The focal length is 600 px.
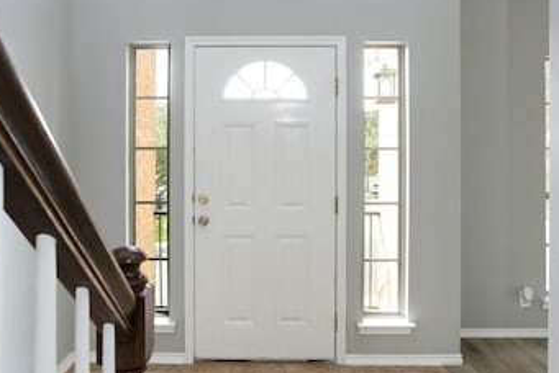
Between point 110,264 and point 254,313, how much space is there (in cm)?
303

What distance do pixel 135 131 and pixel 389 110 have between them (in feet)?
5.38

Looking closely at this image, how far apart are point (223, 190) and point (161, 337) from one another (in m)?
0.99

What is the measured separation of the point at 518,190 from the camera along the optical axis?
13.7ft

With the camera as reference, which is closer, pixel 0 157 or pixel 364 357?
pixel 0 157

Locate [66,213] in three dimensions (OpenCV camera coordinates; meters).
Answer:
(-0.24, 0.03, 0.66)

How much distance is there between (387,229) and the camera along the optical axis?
154 inches

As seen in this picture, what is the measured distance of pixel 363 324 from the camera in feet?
12.4

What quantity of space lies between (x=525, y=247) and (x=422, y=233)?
93cm

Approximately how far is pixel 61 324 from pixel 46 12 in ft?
5.67

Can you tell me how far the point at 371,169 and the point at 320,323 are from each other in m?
1.02

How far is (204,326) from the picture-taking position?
3.77 metres

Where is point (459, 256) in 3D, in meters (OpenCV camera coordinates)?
(1.13, 0.43, 3.81)

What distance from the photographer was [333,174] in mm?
3722

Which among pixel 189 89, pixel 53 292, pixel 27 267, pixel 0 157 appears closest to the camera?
pixel 0 157

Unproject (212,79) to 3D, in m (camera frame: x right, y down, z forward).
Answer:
(-0.42, -0.67, 3.68)

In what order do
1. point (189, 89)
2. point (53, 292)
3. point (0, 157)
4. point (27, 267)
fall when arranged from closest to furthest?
point (0, 157), point (53, 292), point (27, 267), point (189, 89)

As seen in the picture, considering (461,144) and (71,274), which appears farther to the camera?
(461,144)

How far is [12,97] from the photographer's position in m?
0.52

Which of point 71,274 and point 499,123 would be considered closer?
point 71,274

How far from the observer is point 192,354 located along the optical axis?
3756 millimetres

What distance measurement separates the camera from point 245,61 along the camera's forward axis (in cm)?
369

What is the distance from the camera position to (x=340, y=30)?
145 inches
